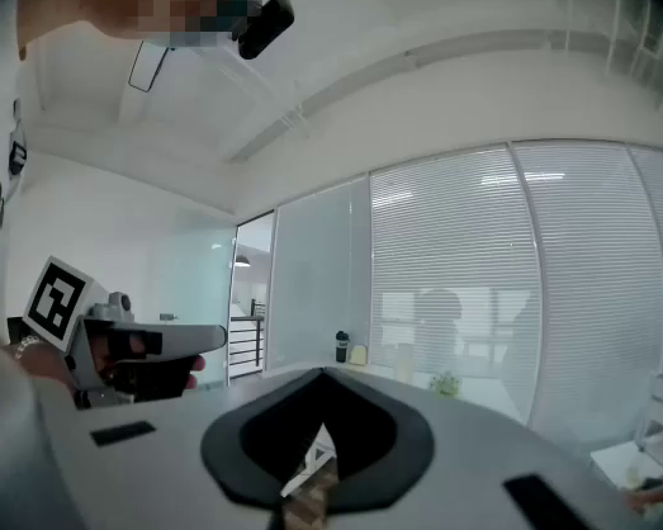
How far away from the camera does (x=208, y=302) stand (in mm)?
2284

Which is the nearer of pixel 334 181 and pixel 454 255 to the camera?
pixel 454 255

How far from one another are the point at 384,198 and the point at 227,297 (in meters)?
2.36

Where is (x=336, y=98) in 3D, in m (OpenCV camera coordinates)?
(0.055, -1.993, 1.896)

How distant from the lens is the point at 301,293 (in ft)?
5.67

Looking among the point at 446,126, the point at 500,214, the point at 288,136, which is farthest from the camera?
the point at 288,136

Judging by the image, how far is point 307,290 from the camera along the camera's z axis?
5.557ft

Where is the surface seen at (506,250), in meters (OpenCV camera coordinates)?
(1.042, -0.100, 0.907)

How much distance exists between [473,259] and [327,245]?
1.11 m

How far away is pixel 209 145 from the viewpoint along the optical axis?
7.720 feet

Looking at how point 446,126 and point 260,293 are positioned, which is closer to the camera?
point 446,126

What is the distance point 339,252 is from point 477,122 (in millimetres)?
1538

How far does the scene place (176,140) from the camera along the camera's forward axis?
2.08 meters

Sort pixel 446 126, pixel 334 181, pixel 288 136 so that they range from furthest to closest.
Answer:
pixel 288 136, pixel 334 181, pixel 446 126

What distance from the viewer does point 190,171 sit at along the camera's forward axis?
7.543 feet

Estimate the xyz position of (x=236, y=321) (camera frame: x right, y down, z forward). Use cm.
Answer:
(-135.3, 79.0, 249.3)

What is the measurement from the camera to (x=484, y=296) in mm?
943

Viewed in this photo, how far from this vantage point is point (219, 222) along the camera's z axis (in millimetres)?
2505

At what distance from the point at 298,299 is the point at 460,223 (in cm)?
143.6

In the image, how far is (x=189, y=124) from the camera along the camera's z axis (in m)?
1.97

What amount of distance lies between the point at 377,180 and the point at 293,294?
126.0cm

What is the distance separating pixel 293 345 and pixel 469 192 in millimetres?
1881

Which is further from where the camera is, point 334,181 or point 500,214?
point 334,181
